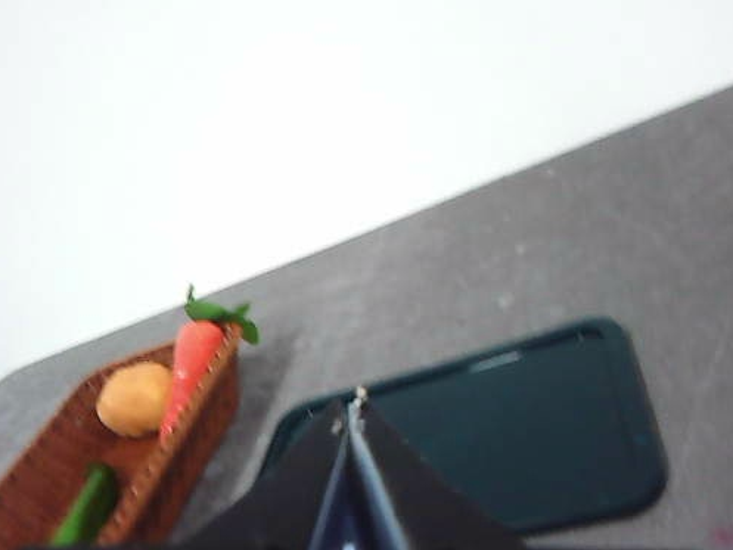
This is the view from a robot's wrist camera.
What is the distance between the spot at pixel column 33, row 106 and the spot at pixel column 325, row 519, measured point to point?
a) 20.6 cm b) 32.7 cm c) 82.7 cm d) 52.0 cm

c

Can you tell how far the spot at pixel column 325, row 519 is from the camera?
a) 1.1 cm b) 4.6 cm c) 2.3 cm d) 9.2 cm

d

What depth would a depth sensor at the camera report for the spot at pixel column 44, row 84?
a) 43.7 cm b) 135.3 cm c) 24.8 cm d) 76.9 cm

d

